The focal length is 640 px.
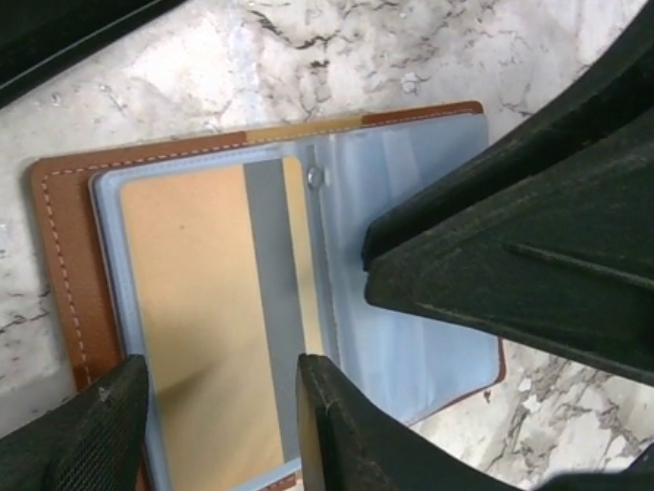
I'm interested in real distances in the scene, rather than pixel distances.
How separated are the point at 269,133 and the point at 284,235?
2.8cm

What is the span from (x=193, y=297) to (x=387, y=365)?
2.95 inches

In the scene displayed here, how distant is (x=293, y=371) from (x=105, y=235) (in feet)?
0.218

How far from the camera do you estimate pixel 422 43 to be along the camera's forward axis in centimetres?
22.1

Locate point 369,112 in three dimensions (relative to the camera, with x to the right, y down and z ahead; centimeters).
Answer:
(1.3, -4.2, 20.7)

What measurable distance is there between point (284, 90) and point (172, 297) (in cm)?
6.9

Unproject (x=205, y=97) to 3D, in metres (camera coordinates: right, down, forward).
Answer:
(-0.033, -0.039, 0.169)

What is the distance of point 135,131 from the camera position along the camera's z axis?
0.157m

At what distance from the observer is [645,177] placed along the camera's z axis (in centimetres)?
15.1

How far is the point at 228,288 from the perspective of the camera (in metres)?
0.166

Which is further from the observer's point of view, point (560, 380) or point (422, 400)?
point (560, 380)

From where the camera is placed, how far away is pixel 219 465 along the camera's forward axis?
165mm

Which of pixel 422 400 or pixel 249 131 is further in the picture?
pixel 422 400

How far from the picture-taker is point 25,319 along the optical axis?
0.140 m

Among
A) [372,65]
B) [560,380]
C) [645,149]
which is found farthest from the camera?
[560,380]

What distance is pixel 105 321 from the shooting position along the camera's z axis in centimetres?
14.9

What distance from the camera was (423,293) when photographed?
6.52 inches

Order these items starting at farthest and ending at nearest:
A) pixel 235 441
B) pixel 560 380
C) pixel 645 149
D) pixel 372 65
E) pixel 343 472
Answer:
1. pixel 560 380
2. pixel 372 65
3. pixel 235 441
4. pixel 645 149
5. pixel 343 472

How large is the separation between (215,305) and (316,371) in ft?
0.153

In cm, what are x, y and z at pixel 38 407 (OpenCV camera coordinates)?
(-6.9, 3.9, 14.3)

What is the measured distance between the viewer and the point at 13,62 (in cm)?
10.5

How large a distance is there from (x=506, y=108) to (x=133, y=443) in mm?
190

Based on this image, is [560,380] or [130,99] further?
[560,380]
